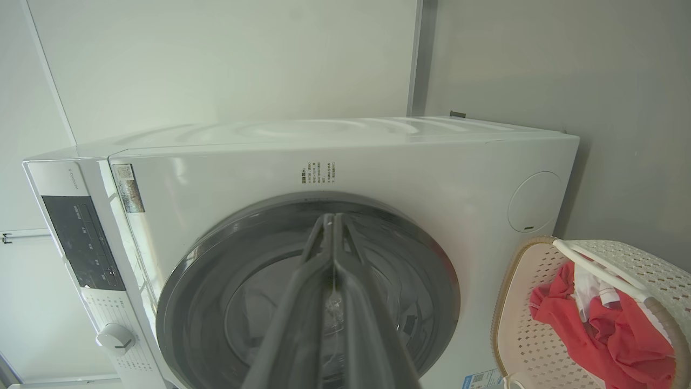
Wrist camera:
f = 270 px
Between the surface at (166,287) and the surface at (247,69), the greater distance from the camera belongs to the surface at (247,69).
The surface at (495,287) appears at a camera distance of 18.8 inches.
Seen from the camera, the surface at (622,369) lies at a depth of 12.5 inches.
